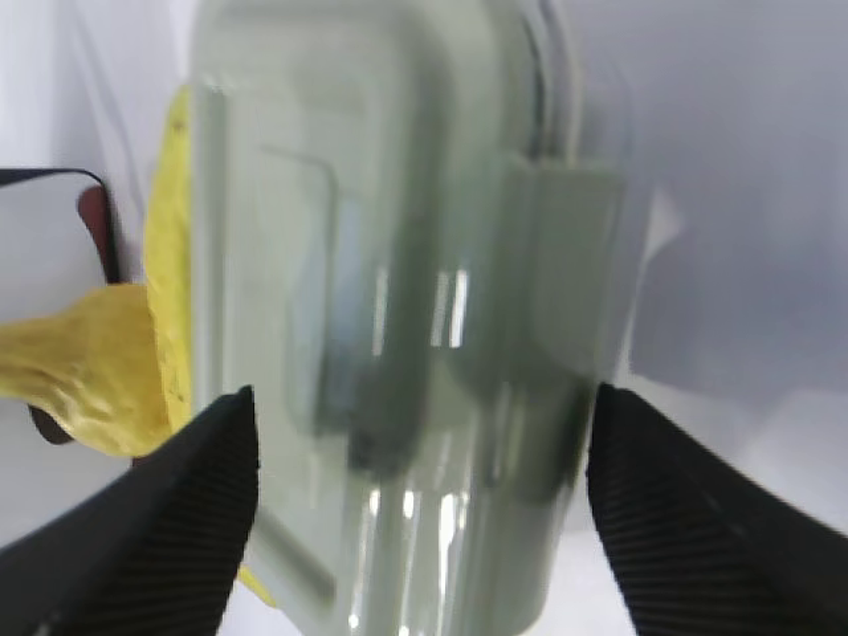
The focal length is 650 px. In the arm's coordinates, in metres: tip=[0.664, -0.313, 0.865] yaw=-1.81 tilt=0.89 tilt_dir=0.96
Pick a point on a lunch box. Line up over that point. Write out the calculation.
Lunch box: at (396, 331)
Going straight down, the gripper lands at: (420, 430)
Offset right in the image: about 0.008 m (measured parallel to the ground, though from here the point appears left of the landing spot)
Offset up in the image: about 0.022 m
Image right, in the arm's axes = (cos(yaw), sin(yaw)) = (cos(-1.81), sin(-1.81)) = (-0.237, -0.972)
Image up, in the arm's axes = (-sin(yaw), cos(yaw)) = (0.972, -0.237)
Move = offset right * image right + offset up * image up = 0.008 * (-0.237, -0.972) + 0.022 * (0.972, -0.237) = (0.019, -0.013) m
New position = tip + move = (0.664, -0.313) + (0.019, -0.013) = (0.683, -0.326) m
Distance to move = sqrt(0.019^2 + (-0.013)^2) = 0.023 m
Already lined up (within 0.02 m)? 0.023 >= 0.02, so no
